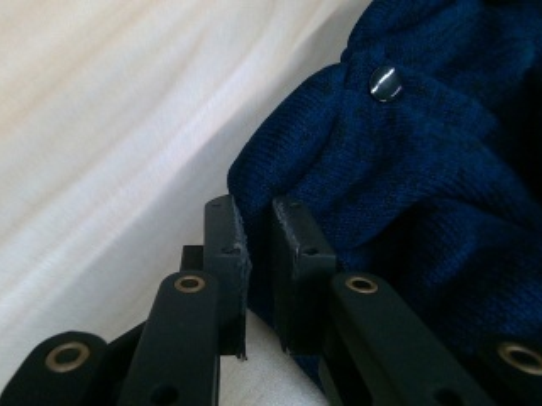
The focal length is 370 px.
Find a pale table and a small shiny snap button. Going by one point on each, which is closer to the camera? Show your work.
Pale table: pixel (33, 153), depth ≈ 14.3 cm
Small shiny snap button: pixel (385, 82), depth ≈ 11.3 cm
Compare the depths: 11.3 < 14.3
Closer: small shiny snap button
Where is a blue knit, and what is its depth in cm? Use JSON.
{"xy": [405, 193], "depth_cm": 10.4}
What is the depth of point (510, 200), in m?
0.106
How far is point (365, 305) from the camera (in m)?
0.065
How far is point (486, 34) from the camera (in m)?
0.136
